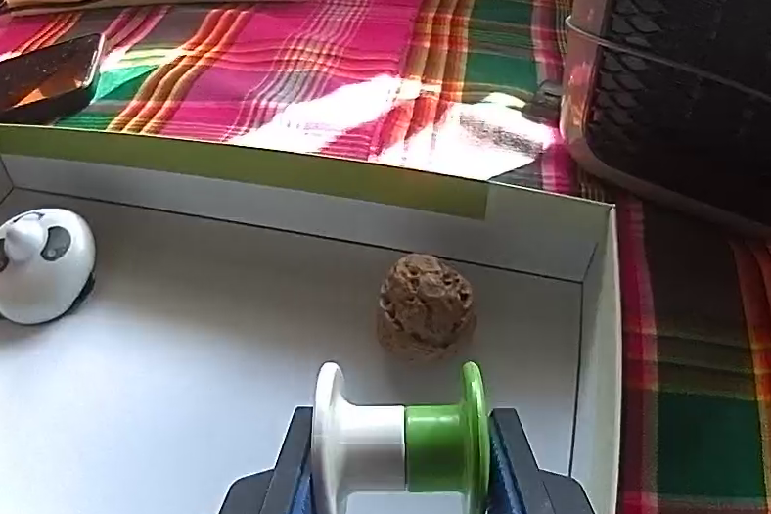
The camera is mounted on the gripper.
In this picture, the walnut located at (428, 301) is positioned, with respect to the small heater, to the left.
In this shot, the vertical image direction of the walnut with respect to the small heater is down.
